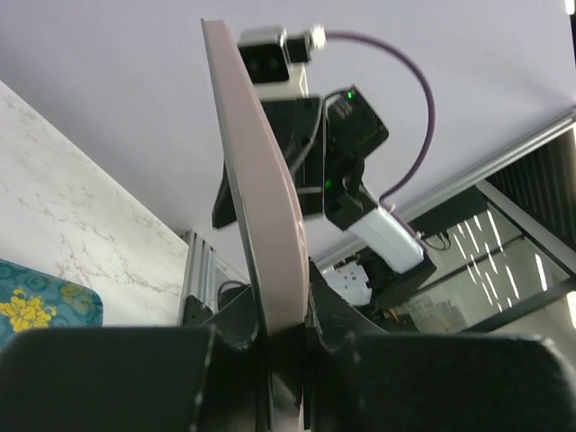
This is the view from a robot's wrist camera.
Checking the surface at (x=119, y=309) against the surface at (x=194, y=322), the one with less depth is the surface at (x=119, y=309).
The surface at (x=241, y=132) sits 91 mm from the camera.
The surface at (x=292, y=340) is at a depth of 78 mm.
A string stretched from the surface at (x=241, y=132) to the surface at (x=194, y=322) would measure 622 mm.
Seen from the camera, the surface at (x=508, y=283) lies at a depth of 4435 mm.
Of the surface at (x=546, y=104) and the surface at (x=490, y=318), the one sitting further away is the surface at (x=490, y=318).
